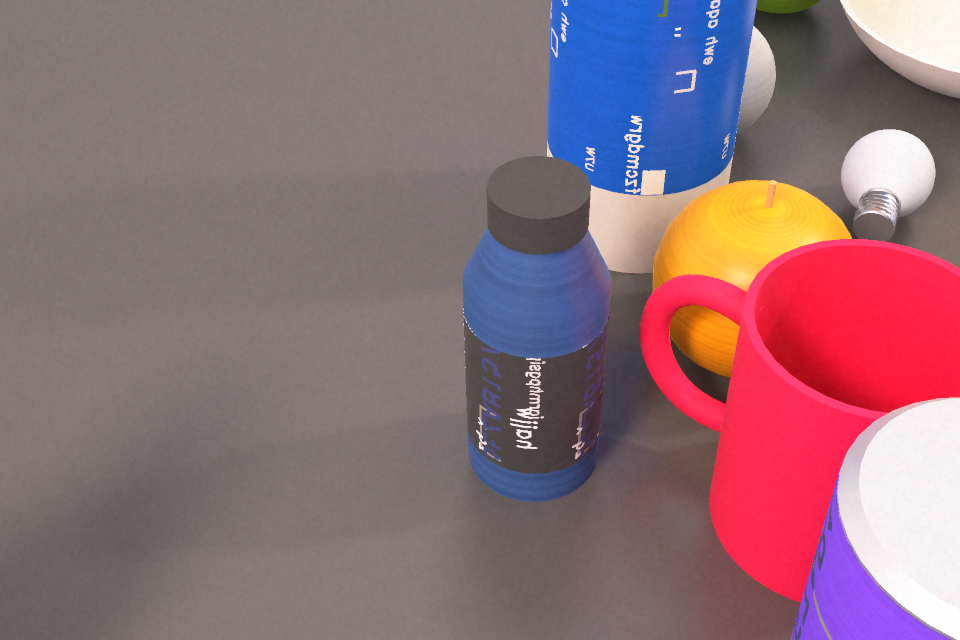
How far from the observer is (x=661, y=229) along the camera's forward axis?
480 millimetres

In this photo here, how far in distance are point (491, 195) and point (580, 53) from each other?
0.118 m

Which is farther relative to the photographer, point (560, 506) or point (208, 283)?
point (208, 283)

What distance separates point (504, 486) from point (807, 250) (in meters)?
0.127

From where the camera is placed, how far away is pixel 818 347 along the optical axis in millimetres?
400

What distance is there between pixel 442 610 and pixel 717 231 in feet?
0.515

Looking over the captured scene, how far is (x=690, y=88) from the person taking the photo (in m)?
0.437

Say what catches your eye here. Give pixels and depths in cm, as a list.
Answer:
- mug (832, 342): 39.9 cm

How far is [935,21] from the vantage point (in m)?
0.631

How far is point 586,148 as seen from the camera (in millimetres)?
464

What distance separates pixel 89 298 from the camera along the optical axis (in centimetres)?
48.9

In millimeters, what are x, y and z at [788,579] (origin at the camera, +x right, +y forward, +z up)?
(96, 375, -81)

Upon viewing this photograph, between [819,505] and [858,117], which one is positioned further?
[858,117]

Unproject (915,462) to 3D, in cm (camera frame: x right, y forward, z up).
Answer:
(10.0, 27.8, -3.3)

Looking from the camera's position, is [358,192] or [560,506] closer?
[560,506]

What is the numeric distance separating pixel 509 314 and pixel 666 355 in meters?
0.075

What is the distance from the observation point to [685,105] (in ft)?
1.448

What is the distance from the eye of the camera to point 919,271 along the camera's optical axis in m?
0.369
